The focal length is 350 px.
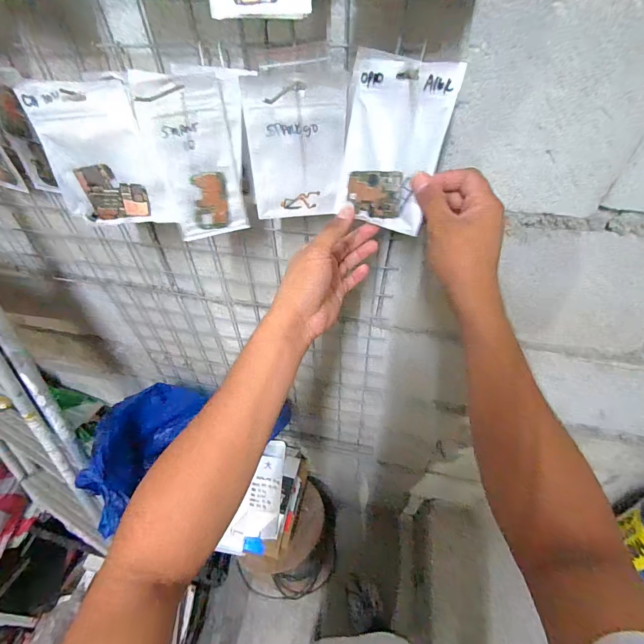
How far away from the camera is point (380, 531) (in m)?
1.272

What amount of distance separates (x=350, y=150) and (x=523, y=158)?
19.7 centimetres

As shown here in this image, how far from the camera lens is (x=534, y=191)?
42.3 cm

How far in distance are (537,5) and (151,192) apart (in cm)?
42.5

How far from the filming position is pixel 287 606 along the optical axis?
1.317 meters

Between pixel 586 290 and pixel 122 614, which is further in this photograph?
pixel 586 290

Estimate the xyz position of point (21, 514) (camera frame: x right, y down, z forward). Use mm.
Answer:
(-892, 569, 1012)

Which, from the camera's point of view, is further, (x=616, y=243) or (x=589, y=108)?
(x=616, y=243)

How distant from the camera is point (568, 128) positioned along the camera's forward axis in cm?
37.0

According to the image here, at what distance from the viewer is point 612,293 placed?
0.502 meters

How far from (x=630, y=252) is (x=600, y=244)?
0.039 m

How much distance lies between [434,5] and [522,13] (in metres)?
0.078

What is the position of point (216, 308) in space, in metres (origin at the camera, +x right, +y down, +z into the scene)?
(-0.215, -0.027, 0.698)

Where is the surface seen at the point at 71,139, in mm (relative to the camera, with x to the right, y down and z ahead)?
(-276, -201, 371)

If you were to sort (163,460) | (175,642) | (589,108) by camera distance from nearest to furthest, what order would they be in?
(163,460) < (589,108) < (175,642)

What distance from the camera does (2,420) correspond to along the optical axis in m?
0.919

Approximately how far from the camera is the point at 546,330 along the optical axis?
1.867 ft

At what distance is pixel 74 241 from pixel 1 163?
0.518 ft

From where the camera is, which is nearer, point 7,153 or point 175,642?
point 7,153

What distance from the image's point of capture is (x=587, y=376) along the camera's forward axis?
62.2 cm

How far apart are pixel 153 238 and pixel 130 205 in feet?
0.590

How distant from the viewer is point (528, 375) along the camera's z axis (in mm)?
328

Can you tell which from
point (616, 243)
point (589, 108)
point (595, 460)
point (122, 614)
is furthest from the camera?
point (595, 460)
